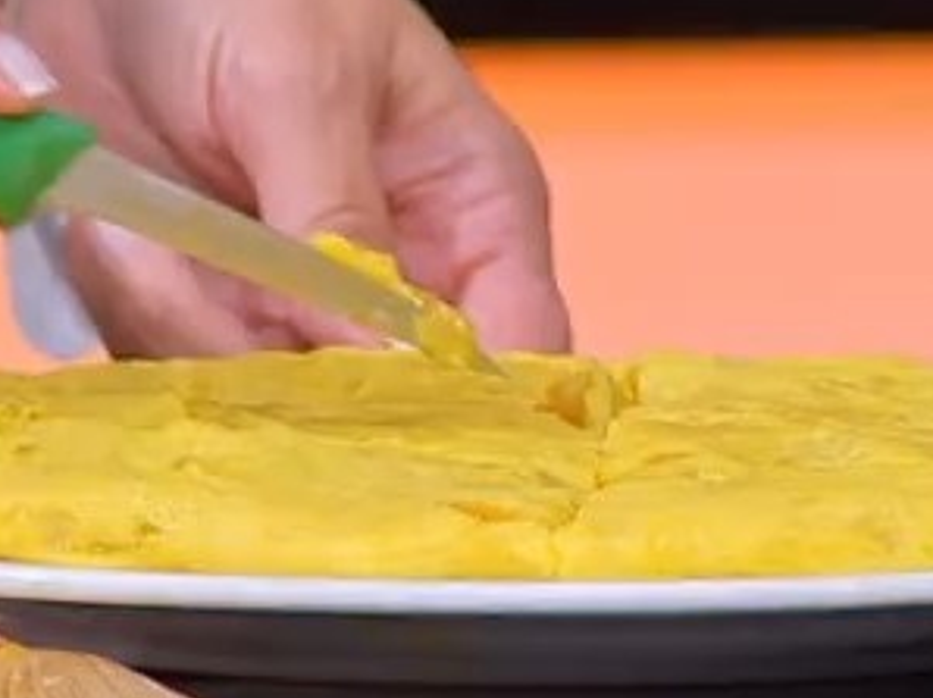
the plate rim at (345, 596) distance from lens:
920 mm
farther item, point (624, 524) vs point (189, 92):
Point (189, 92)
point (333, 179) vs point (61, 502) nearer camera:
Point (61, 502)
